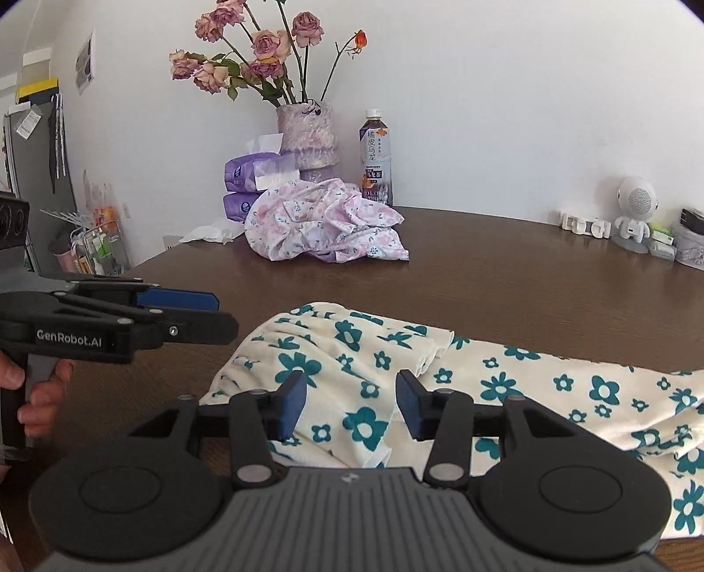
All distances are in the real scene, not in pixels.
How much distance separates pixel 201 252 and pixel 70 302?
1.482 ft

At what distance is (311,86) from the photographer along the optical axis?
65.4cm

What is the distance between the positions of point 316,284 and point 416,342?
19.5cm

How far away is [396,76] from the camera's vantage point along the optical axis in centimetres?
56.9

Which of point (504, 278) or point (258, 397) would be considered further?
point (504, 278)

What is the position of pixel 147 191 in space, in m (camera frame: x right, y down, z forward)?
(-0.924, -0.484, 1.226)

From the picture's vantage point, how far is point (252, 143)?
60.3cm

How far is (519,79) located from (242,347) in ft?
2.113

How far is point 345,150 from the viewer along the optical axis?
699 mm

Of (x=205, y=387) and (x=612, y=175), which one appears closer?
(x=205, y=387)

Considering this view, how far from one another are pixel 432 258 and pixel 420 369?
25.5cm

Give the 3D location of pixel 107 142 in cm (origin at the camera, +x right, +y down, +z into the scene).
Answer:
(-132.4, -84.5, 126.7)

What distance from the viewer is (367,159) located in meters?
0.629

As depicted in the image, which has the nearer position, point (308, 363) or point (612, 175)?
point (308, 363)

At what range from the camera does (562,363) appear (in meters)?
0.205

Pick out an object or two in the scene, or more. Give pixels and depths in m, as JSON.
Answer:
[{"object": "dark wooden table", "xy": [505, 273], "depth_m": 0.382}, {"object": "crumpled pink floral garment", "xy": [325, 226], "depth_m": 0.432}, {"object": "tea bottle", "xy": [376, 160], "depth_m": 0.624}]

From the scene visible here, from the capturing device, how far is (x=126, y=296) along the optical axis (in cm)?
19.0

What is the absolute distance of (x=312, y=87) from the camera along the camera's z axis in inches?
25.78
